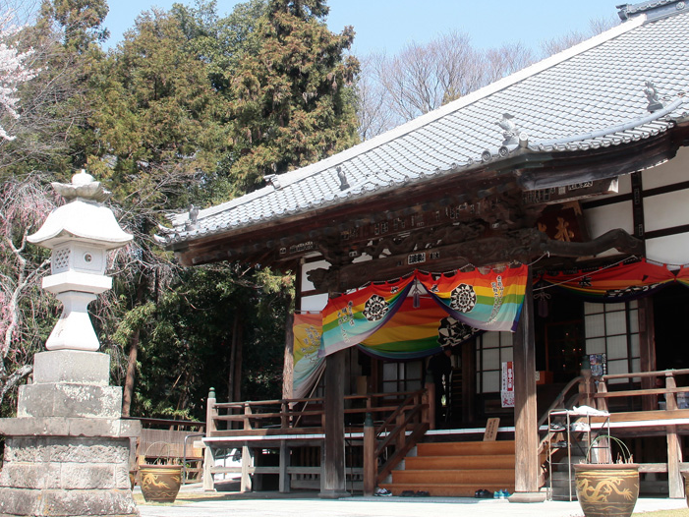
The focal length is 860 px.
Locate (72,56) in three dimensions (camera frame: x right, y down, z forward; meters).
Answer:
(-9.22, -6.88, 29.80)

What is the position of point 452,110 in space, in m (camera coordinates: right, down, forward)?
(1.99, -2.72, 15.72)

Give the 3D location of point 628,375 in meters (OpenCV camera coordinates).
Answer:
(3.67, 1.52, 11.02)

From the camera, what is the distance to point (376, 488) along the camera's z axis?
43.0 ft

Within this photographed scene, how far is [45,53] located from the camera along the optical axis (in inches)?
1087

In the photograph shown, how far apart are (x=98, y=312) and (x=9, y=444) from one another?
1812 centimetres

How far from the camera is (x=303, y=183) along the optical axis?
1530 centimetres

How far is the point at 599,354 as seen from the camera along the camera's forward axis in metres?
13.0

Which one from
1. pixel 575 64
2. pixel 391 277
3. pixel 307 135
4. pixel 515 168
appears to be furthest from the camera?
pixel 307 135

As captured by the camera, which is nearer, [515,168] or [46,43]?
[515,168]

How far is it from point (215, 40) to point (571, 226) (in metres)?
27.3

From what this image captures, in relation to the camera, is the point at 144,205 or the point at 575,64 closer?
the point at 575,64

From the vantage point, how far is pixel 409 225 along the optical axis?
12738mm

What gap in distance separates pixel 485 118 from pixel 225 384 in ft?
54.4

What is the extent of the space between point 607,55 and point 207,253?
8079mm

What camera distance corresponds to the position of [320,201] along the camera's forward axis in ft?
39.7

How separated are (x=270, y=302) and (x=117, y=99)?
7.91 metres

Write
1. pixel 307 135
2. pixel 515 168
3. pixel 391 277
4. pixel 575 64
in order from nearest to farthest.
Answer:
pixel 515 168 → pixel 391 277 → pixel 575 64 → pixel 307 135

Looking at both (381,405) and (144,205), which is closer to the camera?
(381,405)

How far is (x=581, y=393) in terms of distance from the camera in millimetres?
11329

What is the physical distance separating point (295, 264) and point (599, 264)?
578 cm

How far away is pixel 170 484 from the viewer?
12028mm

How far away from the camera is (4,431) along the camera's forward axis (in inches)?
259
